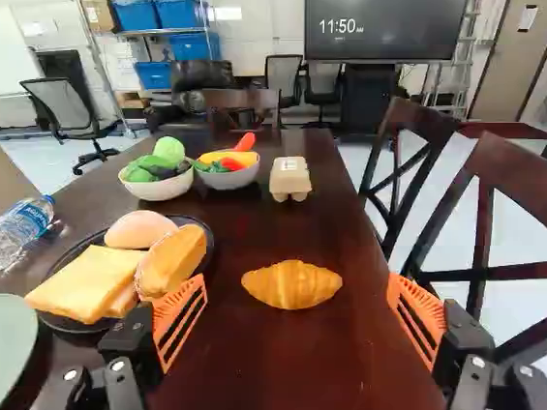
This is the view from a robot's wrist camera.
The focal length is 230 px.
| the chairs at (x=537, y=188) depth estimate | 336 millimeters |
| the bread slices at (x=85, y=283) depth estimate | 333 millimeters |
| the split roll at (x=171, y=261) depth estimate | 337 millimeters |
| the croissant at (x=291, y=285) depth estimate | 302 millimeters |
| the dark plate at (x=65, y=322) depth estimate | 312 millimeters |
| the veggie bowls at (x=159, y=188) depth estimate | 554 millimeters |
